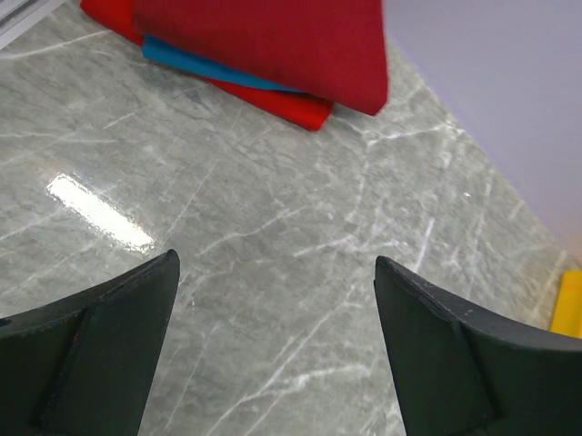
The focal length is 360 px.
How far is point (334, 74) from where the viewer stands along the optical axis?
340 millimetres

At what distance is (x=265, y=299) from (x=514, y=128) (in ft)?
1.443

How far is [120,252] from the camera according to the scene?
304 millimetres

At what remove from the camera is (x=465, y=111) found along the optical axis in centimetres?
53.3

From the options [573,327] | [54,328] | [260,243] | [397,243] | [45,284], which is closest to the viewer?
[54,328]

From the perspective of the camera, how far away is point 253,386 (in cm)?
34.4

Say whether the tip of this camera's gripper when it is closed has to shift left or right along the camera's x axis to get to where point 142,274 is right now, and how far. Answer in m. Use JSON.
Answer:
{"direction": "left", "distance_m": 0.042}

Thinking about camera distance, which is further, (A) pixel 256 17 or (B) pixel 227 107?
(B) pixel 227 107

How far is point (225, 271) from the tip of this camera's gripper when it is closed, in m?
0.206

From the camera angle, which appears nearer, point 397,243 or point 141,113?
point 141,113

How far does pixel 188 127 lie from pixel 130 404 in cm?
28.5

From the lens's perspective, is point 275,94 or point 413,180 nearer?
point 275,94

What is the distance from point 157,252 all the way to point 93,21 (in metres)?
0.215

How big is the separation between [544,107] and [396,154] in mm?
207

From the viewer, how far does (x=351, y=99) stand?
1.186ft

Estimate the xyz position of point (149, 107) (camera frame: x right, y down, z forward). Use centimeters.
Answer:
(-13.1, -10.5, 33.0)

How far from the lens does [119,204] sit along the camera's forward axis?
0.308 m

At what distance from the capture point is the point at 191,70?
0.323 meters

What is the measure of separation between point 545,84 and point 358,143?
251mm

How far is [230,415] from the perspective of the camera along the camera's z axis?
0.330 m

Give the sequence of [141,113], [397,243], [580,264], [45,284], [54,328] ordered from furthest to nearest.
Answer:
[580,264] > [397,243] > [141,113] > [45,284] > [54,328]

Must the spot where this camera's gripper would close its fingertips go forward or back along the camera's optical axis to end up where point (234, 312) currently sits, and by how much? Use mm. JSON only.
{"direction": "forward", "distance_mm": 195}

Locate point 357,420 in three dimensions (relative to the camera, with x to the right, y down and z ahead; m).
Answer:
(0.076, 0.224, 0.395)

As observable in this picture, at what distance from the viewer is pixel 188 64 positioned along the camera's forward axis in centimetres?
31.7

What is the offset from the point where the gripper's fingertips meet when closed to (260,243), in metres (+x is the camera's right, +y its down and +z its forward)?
(-0.024, 0.007, 0.217)

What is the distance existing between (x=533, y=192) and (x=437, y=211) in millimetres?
219

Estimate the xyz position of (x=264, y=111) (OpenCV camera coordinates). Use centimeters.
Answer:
(-2.8, -11.9, 38.7)
